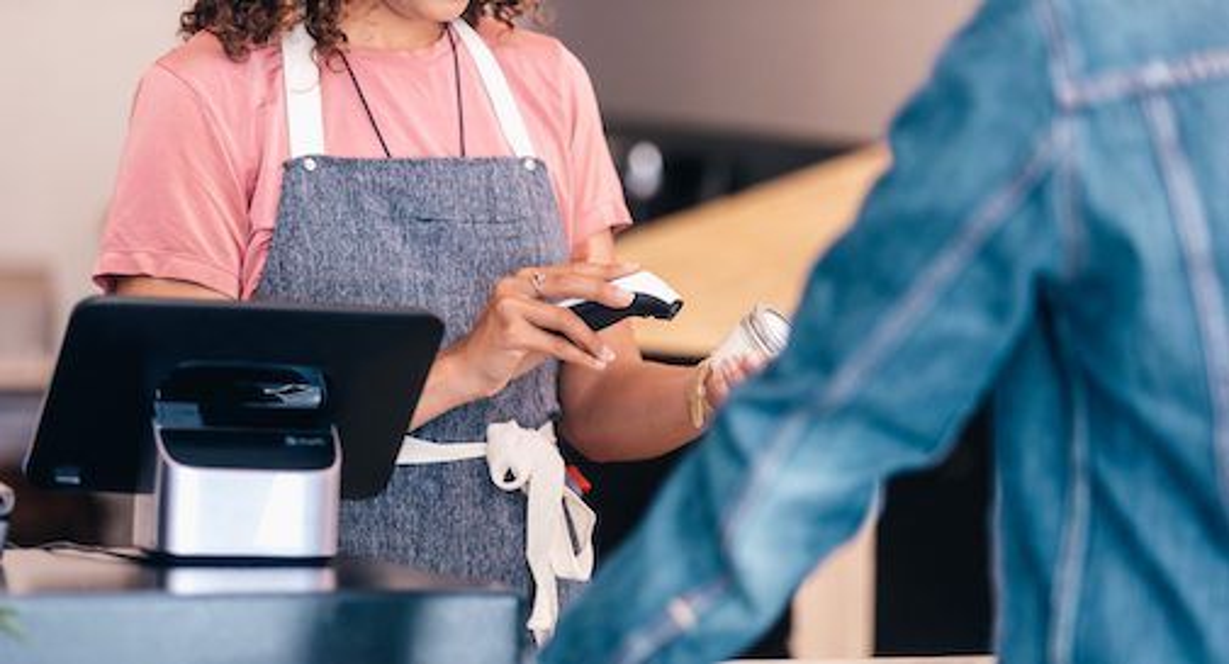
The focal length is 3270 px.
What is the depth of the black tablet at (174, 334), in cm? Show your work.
Opposite edges: (47, 391), (415, 407)
Real size ≈ 27.3 cm
Size in pixels = √((415 - 47)² + (407 - 391)²) = 368 px
Distance from the camera = focal length · real size / size in pixels = 3270 · 27.3 / 368 = 242.6 cm
